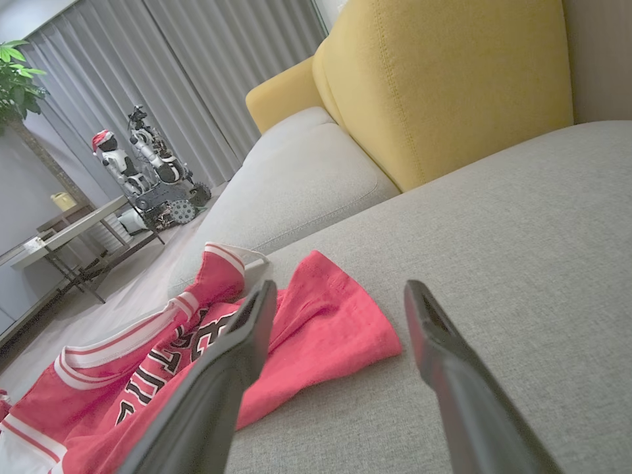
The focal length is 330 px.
> Find the depth of the spot at x=545, y=50.
(1) 785mm (2) 490mm
2
> Is the pale table @ x=72, y=226 or the mustard-yellow back cushion @ x=441, y=85 the nearer one?
(1) the pale table (2) the mustard-yellow back cushion
2
> I need to know if the spot at x=561, y=101 is closer than 360mm to the camera.
(1) Yes (2) No
2
> Does the spot at x=126, y=417 appear closer to the camera than the spot at x=223, y=253 in this picture?
(1) Yes (2) No
1
